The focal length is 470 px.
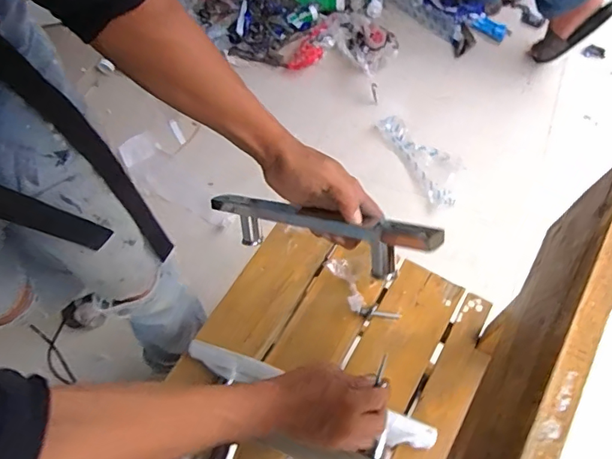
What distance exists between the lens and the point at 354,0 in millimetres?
1550

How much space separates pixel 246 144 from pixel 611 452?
1018 mm

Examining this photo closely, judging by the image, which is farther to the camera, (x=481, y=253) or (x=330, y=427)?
(x=481, y=253)

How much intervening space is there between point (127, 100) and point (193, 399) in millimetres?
1211

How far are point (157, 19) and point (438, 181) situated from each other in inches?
37.47

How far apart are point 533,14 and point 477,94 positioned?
1.235 feet

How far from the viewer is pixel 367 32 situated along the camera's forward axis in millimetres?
1427

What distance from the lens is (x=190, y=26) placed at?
0.436m

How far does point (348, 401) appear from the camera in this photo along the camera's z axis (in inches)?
19.08

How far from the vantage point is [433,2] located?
149.3 cm

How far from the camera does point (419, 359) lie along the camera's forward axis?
653 mm

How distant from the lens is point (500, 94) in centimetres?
134.6

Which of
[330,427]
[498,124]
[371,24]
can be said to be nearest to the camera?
[330,427]

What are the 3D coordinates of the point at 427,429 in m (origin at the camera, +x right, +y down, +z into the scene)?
(0.148, 0.244, 0.570)

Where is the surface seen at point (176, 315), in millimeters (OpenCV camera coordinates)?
(-217, 145, 805)

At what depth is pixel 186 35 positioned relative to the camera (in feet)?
1.426

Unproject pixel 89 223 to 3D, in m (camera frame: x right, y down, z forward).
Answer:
(-0.261, -0.007, 0.584)

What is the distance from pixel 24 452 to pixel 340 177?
334 mm

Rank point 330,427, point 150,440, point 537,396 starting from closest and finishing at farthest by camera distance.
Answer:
1. point 537,396
2. point 150,440
3. point 330,427

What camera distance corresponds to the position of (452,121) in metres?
1.328

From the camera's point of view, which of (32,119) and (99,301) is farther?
(99,301)

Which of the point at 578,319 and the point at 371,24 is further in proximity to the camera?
the point at 371,24

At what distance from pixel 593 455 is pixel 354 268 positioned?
723 millimetres
